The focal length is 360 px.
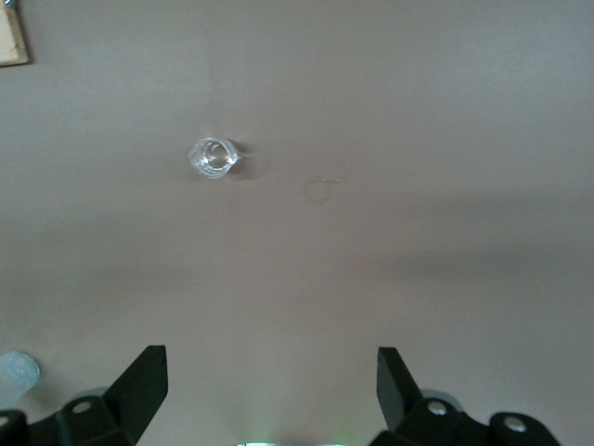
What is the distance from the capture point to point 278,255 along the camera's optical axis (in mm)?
528

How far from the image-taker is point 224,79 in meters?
0.464

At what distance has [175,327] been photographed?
57.2cm

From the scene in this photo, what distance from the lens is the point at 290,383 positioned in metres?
0.590

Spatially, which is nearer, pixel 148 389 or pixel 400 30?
pixel 148 389

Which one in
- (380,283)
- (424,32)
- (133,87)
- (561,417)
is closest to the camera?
(424,32)

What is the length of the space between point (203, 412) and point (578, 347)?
2.009ft

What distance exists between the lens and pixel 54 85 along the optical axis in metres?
0.477

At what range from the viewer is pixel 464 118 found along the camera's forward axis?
46.3 centimetres

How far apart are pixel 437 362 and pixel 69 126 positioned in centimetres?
64.7

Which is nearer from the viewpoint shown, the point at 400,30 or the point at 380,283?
the point at 400,30

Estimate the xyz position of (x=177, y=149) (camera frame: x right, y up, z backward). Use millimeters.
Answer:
(-167, 104, -492)

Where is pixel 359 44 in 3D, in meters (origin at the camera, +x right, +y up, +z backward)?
(0.075, 0.224, -0.444)

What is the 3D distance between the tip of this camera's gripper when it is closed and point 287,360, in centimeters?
44.3

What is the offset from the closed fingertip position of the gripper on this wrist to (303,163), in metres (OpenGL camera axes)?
(0.016, 0.143, -0.326)

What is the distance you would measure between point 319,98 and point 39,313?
1.822 feet

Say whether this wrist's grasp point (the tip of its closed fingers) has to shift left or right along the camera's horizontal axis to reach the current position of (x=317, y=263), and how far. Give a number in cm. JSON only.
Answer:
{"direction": "right", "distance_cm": 3.8}

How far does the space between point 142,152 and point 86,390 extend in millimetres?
432

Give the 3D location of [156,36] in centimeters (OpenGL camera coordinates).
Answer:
(-18.2, 23.9, -45.4)

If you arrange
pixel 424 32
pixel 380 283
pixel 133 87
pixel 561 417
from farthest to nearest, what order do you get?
pixel 561 417 → pixel 380 283 → pixel 133 87 → pixel 424 32

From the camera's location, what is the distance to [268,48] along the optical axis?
0.451 meters

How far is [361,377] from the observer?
0.580m

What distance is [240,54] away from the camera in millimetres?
455

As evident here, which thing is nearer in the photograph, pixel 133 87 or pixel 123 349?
pixel 133 87

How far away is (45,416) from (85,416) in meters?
0.726

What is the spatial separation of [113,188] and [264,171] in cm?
22.0

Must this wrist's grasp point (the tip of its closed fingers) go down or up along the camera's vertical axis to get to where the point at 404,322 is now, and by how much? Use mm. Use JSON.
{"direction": "down", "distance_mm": 91}
